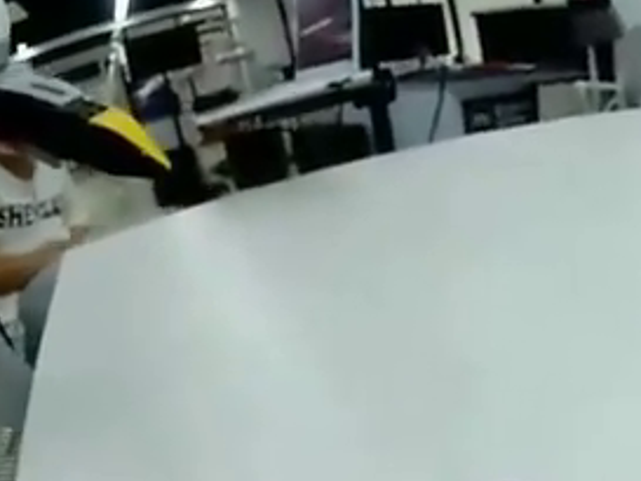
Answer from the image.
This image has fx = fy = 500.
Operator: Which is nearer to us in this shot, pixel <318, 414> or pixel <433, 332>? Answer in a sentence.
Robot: The closer one is pixel <318, 414>.
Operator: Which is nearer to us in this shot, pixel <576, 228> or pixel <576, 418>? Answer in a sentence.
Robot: I'd say pixel <576, 418>.
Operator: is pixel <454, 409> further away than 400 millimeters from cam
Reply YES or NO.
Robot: NO
